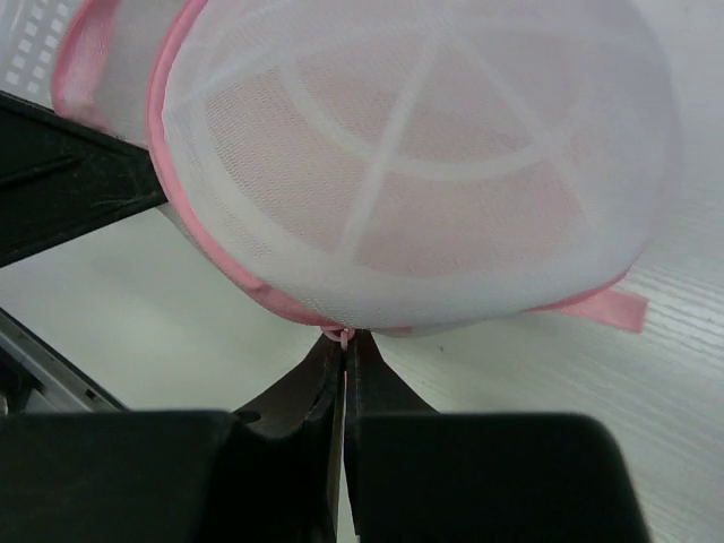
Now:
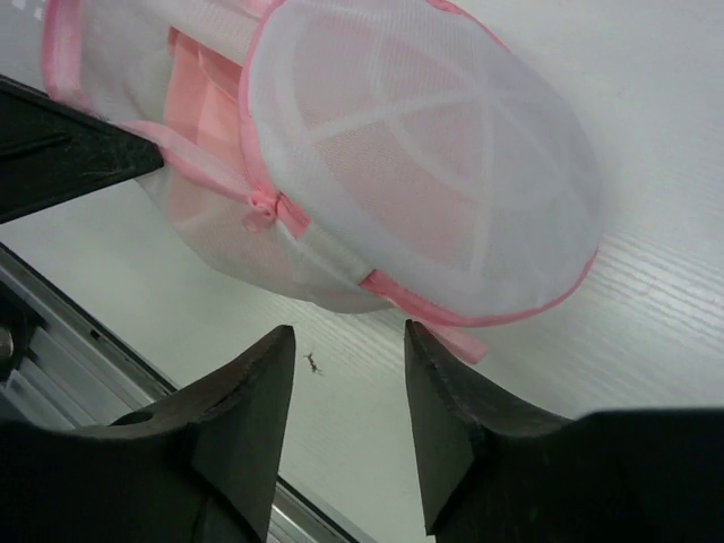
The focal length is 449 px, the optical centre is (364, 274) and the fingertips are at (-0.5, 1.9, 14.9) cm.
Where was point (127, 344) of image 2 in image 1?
[122, 403]
